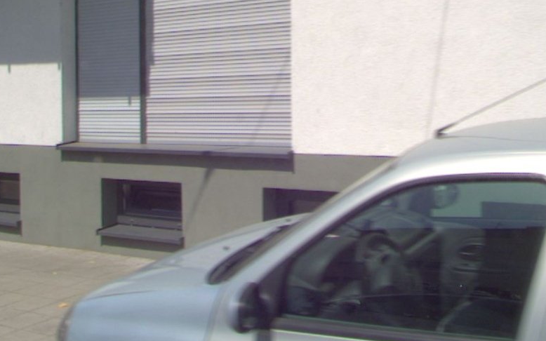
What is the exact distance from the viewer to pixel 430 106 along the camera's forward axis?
5.25m

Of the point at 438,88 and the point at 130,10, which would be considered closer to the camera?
the point at 438,88

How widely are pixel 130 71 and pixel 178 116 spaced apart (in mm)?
792

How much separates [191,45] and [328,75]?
1.65 meters

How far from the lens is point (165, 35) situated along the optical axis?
6899mm

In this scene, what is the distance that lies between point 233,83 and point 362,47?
1453 mm

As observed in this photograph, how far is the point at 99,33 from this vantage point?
7.40m

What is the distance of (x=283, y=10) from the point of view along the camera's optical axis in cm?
610

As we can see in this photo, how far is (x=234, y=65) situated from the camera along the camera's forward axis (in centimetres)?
645

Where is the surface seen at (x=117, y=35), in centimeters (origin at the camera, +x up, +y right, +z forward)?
(137, -163, 725)

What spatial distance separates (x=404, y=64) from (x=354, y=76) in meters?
0.45

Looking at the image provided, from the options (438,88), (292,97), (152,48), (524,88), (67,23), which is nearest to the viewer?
(524,88)

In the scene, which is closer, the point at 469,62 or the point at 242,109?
the point at 469,62

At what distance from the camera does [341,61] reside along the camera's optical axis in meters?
5.64

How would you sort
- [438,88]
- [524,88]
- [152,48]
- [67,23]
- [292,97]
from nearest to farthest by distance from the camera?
[524,88]
[438,88]
[292,97]
[152,48]
[67,23]

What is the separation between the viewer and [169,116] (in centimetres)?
691

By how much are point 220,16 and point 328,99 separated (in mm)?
1496

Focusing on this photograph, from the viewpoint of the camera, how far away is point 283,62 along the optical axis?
614 cm

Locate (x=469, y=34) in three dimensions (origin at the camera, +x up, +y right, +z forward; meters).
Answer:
(0.98, 1.48, 5.03)

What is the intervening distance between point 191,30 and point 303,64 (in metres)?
1.43

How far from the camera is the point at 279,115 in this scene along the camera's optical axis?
6.19 m

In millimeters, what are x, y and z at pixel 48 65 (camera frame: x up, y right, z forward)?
(1108, -2445, 7612)

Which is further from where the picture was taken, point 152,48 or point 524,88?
point 152,48
